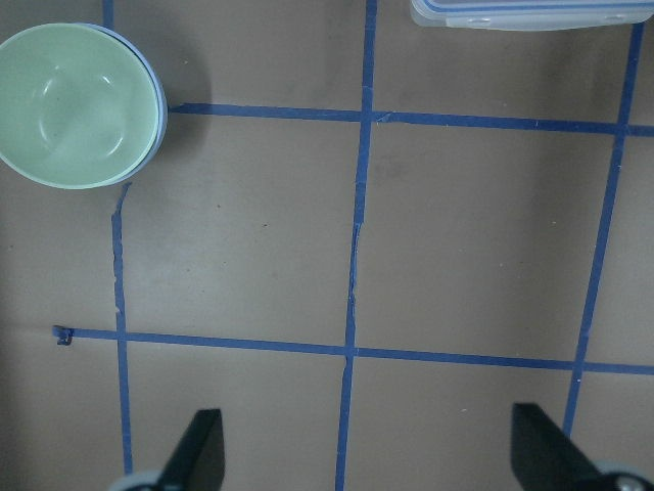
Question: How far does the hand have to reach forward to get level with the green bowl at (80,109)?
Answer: Around 12.1 inches to go.

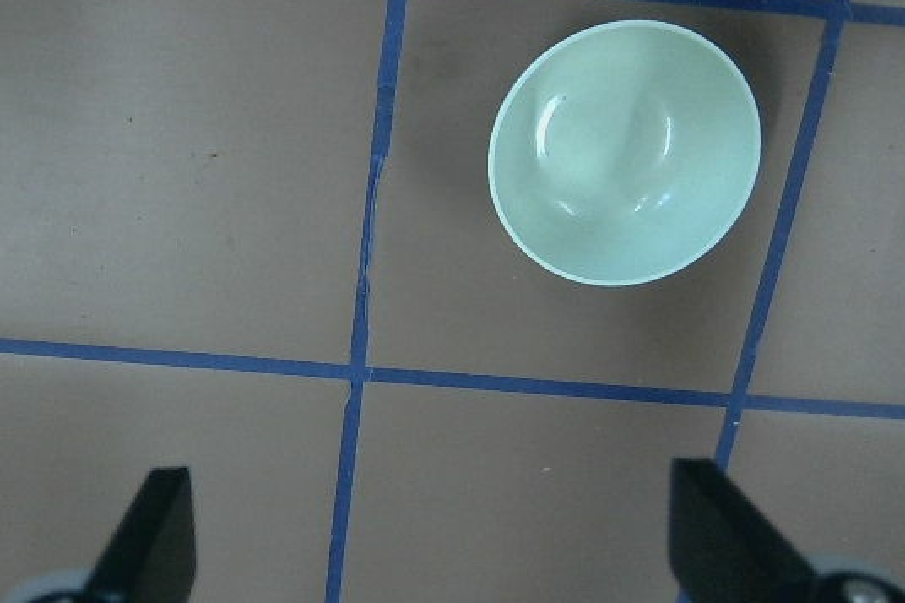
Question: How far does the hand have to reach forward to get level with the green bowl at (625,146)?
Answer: Around 11.3 inches to go.

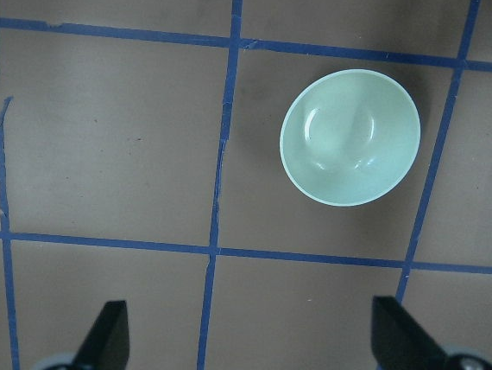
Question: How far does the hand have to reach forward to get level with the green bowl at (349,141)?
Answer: Around 11.3 inches to go.

